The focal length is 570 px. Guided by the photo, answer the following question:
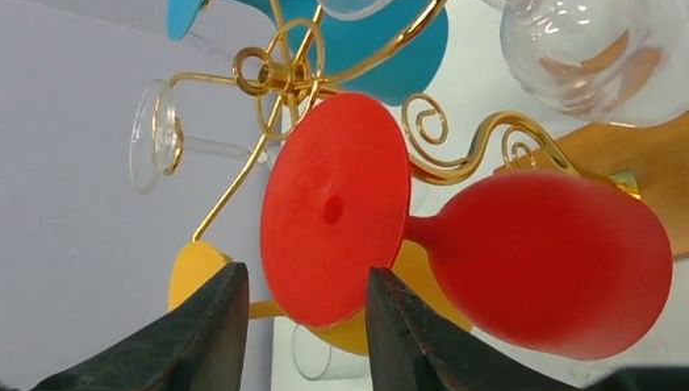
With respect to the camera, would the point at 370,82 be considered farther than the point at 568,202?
Yes

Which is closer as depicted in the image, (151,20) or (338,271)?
(338,271)

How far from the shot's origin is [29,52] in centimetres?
68.1

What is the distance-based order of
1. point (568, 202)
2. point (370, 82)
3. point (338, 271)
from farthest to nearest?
1. point (370, 82)
2. point (568, 202)
3. point (338, 271)

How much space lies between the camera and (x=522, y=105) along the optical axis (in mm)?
547

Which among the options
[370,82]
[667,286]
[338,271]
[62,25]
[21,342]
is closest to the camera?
[338,271]

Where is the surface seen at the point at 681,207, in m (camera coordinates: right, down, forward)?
(0.235, 0.008, 0.408)

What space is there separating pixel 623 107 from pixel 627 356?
261mm

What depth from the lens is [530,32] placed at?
236 mm

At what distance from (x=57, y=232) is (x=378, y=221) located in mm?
621

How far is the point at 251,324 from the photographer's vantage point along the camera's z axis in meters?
0.829

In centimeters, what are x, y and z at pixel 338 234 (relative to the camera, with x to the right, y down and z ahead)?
(-0.2, 1.2, 18.0)

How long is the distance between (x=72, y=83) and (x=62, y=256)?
21.9cm

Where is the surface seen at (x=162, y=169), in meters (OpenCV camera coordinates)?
(-0.107, -0.015, 0.329)

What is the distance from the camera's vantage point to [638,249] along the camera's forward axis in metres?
0.241

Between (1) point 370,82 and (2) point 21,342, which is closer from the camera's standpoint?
(1) point 370,82

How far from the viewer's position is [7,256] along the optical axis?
0.635 meters

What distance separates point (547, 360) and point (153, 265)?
0.499m

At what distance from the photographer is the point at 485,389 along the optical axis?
7.2cm

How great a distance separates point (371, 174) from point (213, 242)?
2.176 feet

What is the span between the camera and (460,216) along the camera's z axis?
224 mm

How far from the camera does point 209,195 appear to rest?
2.660 ft
